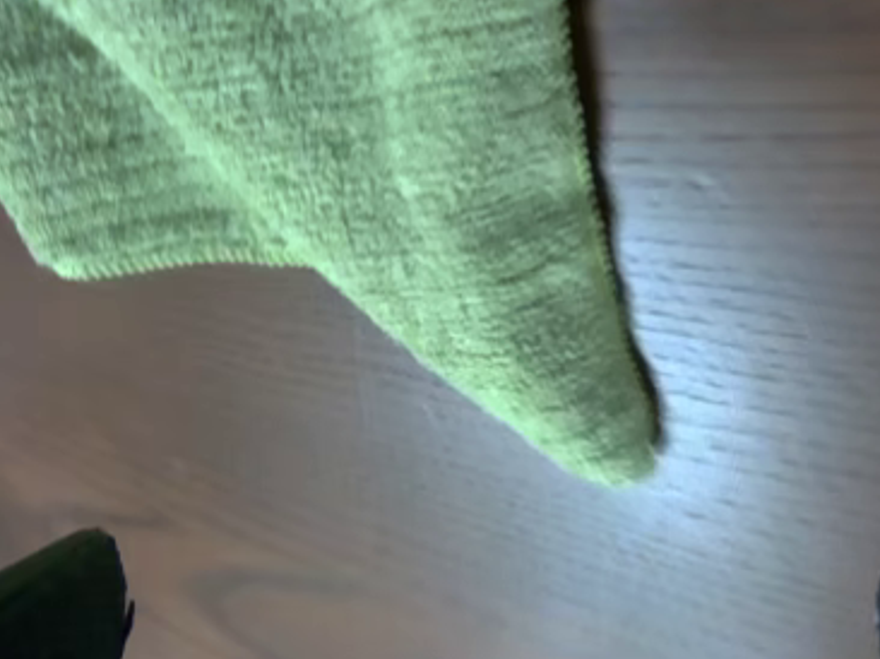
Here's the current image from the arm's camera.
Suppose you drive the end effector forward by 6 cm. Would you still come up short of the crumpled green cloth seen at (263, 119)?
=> Yep
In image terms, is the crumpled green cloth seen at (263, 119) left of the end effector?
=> Yep
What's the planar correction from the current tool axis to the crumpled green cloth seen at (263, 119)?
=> 4.7 cm left, 4.0 cm up
